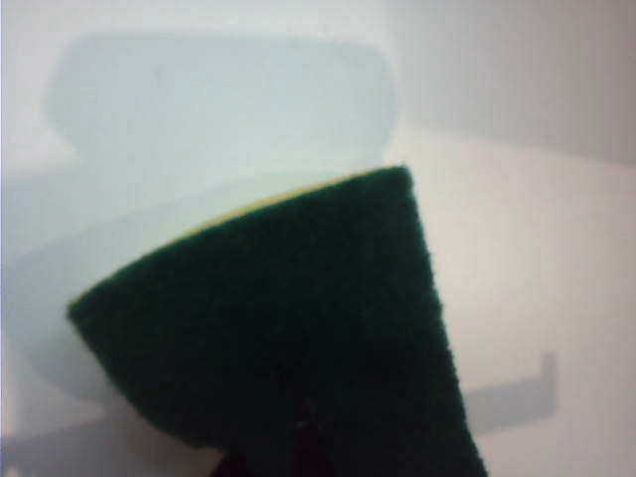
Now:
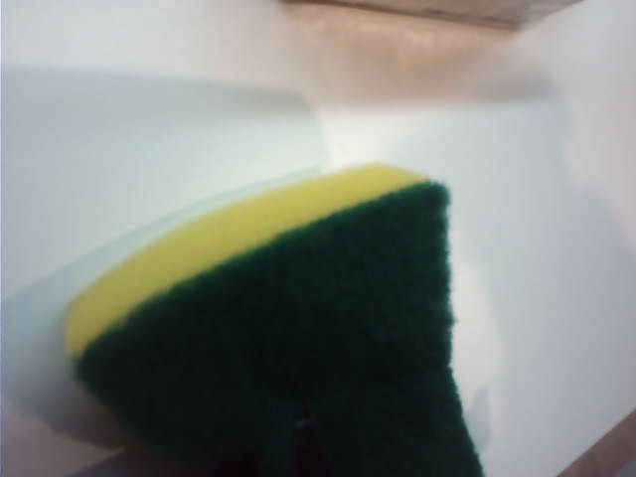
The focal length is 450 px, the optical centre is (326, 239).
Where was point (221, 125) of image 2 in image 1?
out of view
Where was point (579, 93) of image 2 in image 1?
out of view
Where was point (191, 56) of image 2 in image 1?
out of view
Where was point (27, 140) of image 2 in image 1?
out of view
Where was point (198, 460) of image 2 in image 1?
moved
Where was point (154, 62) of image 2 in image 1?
out of view
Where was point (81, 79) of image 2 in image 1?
out of view
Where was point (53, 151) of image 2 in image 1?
out of view
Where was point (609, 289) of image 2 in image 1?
out of view
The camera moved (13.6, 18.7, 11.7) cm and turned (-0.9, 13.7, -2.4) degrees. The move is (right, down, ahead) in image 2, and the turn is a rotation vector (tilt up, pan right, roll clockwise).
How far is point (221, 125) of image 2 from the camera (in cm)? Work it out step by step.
In image 1: out of view, so can't triangulate
Estimated depth ≈ 9.3 cm
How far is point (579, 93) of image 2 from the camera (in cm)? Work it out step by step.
In image 1: out of view, so can't triangulate
Estimated depth ≈ 16.4 cm
